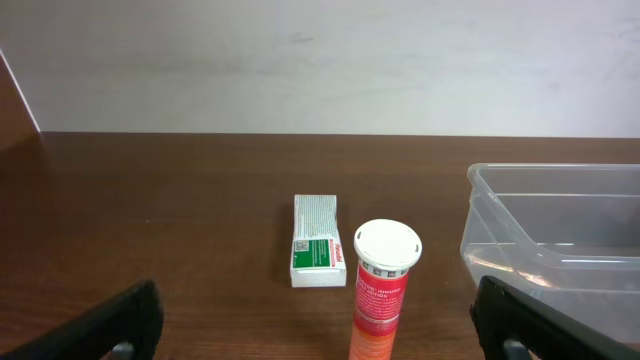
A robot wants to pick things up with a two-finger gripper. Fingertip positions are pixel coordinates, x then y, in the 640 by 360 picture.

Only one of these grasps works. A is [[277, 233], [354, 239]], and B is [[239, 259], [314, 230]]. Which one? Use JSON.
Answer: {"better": "A", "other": "finger_hits_object"}

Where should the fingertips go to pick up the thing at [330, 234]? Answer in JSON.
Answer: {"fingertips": [[284, 243], [346, 241]]}

